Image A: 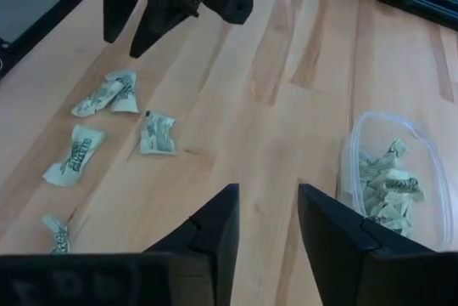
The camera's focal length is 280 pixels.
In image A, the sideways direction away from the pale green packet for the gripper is right.
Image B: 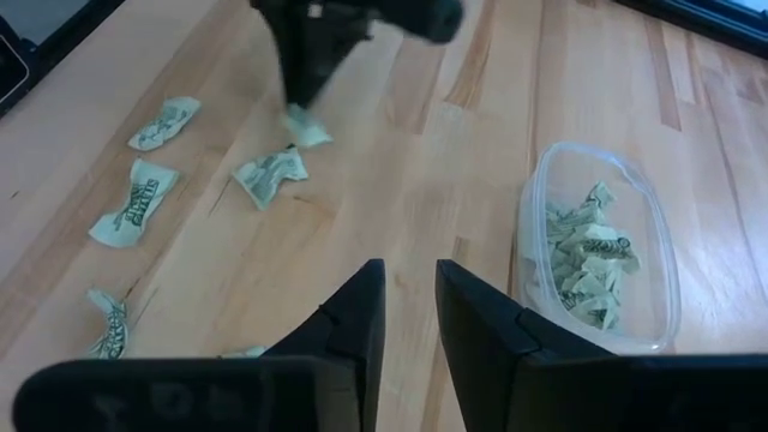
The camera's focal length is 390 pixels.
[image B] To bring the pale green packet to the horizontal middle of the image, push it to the right.
